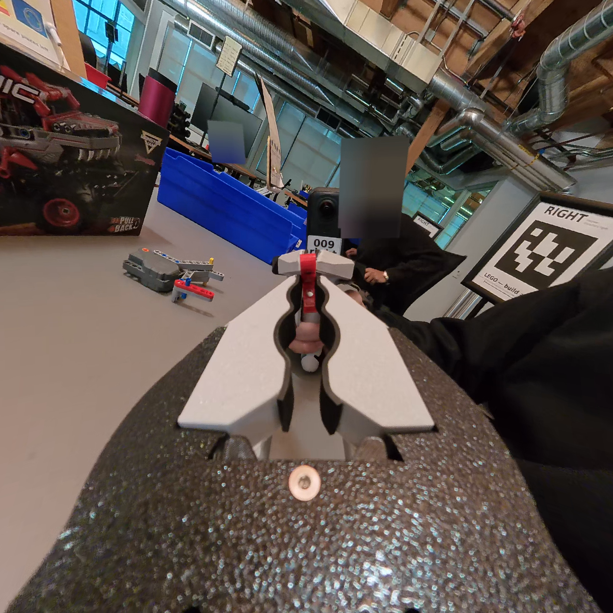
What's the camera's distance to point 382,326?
9.8 cm

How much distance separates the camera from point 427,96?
348.3 cm

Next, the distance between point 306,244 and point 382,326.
22.6 cm

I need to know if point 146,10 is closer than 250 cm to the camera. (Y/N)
N

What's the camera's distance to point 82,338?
18.2 cm

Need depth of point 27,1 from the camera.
28.3 cm

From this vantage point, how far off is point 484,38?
304.6 cm

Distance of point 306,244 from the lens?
30.6 cm

